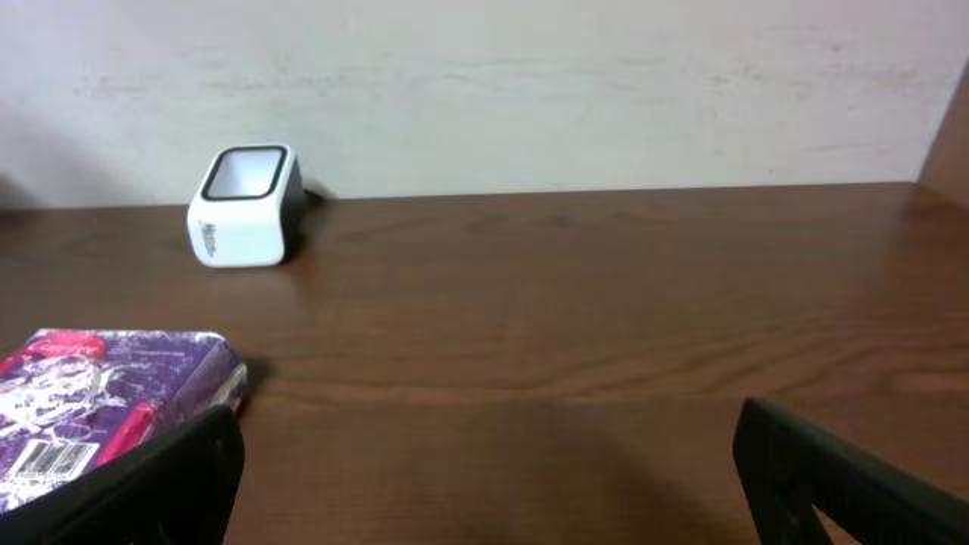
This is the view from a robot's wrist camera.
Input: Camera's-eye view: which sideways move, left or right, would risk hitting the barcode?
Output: left
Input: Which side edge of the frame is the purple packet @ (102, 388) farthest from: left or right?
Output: right
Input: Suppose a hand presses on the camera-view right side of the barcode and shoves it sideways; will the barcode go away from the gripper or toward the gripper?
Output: away from the gripper
